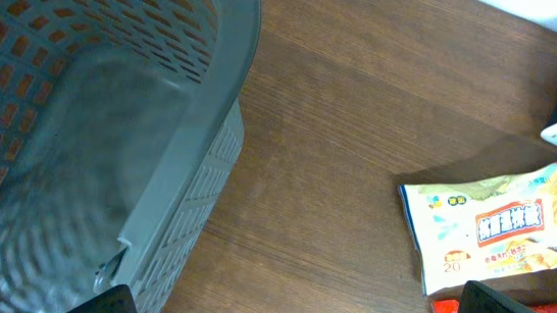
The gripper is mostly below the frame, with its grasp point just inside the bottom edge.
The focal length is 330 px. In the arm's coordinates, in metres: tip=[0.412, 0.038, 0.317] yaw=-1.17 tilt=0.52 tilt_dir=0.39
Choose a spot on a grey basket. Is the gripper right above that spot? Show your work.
Grey basket: at (96, 122)
Going straight down, the gripper lands at: (298, 227)
Gap right in the picture ≈ -0.248 m
Gap up in the picture ≈ 0.127 m
Picture right, in the arm's axes = (cos(yaw), sin(yaw)) = (cos(-1.17), sin(-1.17)) = (0.390, -0.921)
Picture up, in the arm's axes = (-sin(yaw), cos(yaw)) = (0.921, 0.390)
Move = gap right × picture right + gap up × picture up = -0.248 × (0.390, -0.921) + 0.127 × (0.921, 0.390) = (0.020, 0.278) m
Goal = tip + move = (0.412, 0.038) + (0.020, 0.278) = (0.432, 0.316) m
Length of the move = √(0.020² + 0.278²) = 0.279 m
Lined up (within 0.02 m)? 0.279 ≥ 0.02, so no
